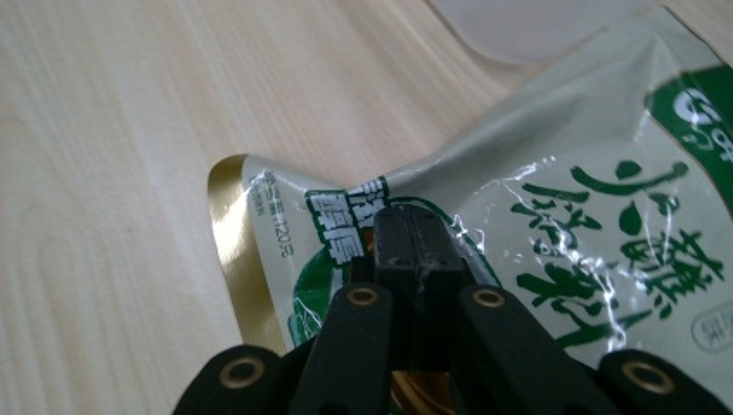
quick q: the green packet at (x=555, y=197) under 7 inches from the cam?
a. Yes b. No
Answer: a
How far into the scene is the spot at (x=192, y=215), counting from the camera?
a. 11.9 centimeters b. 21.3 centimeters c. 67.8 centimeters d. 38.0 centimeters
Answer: a
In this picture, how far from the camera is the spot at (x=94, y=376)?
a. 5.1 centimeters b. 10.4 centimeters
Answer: b
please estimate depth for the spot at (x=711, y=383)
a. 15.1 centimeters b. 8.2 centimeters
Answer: b
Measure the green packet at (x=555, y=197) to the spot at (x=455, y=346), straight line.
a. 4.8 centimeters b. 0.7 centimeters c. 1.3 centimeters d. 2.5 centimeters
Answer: a
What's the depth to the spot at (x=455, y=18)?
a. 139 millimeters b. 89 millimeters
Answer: a
